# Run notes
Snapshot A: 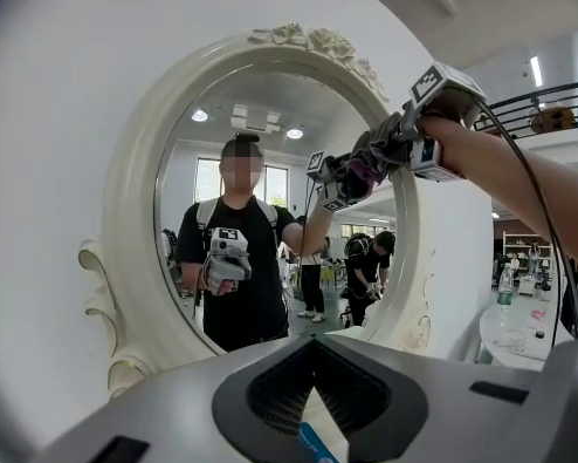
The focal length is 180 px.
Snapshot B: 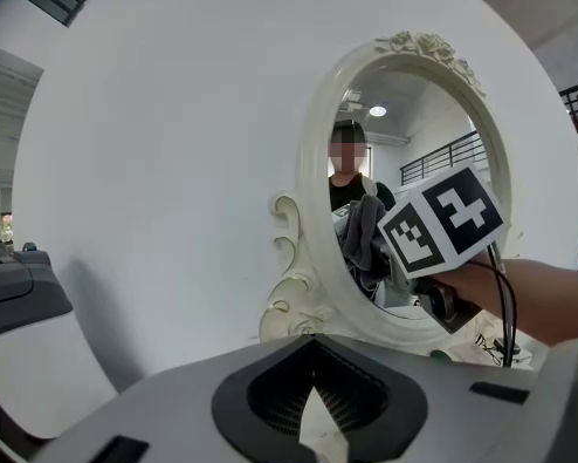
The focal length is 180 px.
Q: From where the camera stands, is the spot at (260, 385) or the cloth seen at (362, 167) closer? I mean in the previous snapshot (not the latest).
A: The spot at (260, 385), by the look of it.
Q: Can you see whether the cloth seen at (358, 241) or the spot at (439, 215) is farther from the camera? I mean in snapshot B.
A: I'd go with the cloth seen at (358, 241).
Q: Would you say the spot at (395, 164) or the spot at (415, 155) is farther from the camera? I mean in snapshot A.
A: Probably the spot at (395, 164).
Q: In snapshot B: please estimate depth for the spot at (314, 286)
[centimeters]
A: Depth: 27.1 cm.
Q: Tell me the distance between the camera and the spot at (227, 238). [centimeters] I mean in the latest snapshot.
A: 27.7 cm, roughly.
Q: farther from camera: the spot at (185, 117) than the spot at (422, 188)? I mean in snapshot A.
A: Nope
